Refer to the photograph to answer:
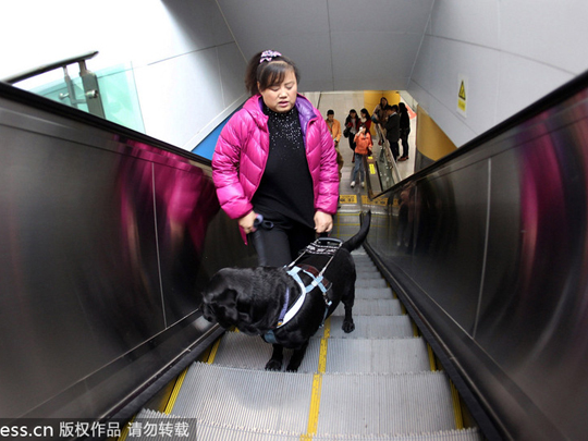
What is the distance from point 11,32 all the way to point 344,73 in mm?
6585

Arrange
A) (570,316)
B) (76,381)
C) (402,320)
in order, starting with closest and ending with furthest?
(570,316)
(76,381)
(402,320)

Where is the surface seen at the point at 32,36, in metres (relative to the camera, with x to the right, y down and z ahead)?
(-1.75, -1.23, 2.48)

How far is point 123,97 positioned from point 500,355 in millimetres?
3411

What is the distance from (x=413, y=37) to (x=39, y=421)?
7.11 metres

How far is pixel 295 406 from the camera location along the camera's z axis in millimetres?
1806

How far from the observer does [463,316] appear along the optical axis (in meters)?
2.03

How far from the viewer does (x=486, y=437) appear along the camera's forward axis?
1.43 meters

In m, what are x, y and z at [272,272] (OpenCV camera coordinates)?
(-0.11, 0.26, 1.90)

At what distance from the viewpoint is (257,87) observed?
2137mm

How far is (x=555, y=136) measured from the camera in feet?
4.28

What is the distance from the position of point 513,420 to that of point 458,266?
0.96m

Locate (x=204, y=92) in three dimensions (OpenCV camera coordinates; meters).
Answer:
(-1.27, -1.81, 5.29)

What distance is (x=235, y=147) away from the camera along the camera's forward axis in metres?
2.10

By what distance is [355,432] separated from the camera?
1.69m

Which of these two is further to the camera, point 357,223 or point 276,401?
point 357,223

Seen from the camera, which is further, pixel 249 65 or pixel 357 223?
pixel 357 223

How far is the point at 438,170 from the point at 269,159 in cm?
143

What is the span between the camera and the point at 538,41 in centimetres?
286

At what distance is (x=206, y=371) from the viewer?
204 cm

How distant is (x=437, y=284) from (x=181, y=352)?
1713 millimetres

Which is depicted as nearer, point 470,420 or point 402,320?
point 470,420

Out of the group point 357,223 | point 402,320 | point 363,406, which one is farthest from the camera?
point 357,223
